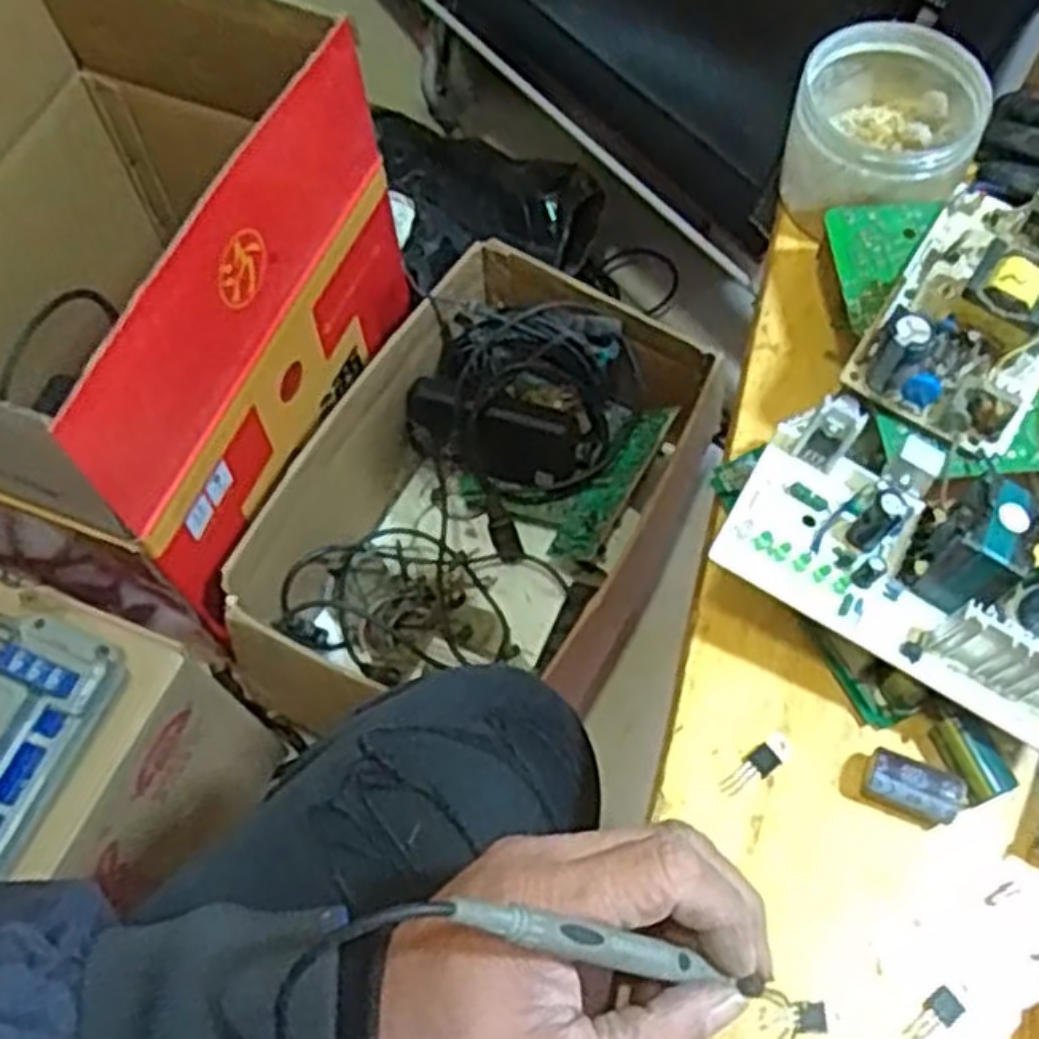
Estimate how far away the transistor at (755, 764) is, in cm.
39.5
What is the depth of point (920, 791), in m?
0.375
